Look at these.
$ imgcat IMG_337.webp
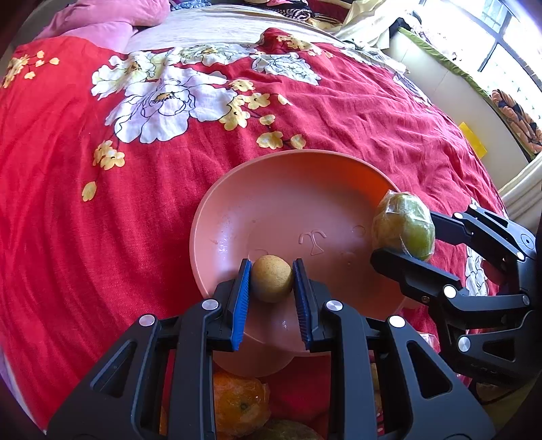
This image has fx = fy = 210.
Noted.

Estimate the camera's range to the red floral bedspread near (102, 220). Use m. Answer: 0.112 m
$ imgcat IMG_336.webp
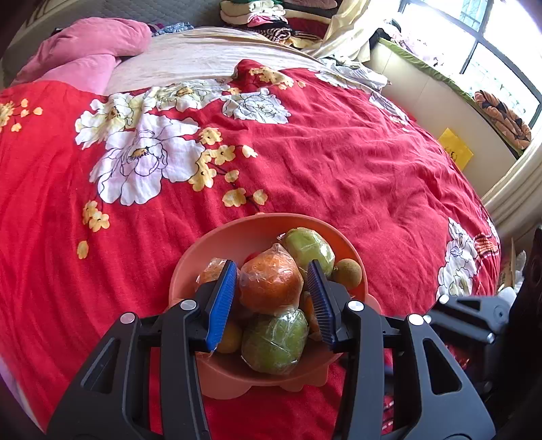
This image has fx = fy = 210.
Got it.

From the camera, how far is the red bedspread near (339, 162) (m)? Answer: 0.247 m
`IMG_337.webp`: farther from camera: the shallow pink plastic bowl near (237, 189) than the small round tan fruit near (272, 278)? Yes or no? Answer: Yes
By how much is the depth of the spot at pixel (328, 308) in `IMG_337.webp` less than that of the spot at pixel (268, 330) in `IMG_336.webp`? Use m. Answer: 0.043 m
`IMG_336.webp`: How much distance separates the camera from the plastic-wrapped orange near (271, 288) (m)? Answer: 0.095 m
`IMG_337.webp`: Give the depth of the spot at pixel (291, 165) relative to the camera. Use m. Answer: 0.148 m
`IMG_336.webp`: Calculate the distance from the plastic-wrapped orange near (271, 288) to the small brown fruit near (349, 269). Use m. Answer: 0.084 m
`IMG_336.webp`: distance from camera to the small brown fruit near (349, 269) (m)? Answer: 0.151 m
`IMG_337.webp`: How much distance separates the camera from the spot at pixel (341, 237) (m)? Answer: 0.146 m
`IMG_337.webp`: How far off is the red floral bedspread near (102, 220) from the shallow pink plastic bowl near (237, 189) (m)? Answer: 0.102 m
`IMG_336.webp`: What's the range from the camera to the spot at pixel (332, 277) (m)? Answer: 0.153 m
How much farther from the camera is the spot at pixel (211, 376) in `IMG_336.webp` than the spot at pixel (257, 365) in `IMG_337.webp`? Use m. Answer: 0.021 m
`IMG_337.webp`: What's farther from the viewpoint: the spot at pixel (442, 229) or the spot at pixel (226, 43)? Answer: The spot at pixel (226, 43)
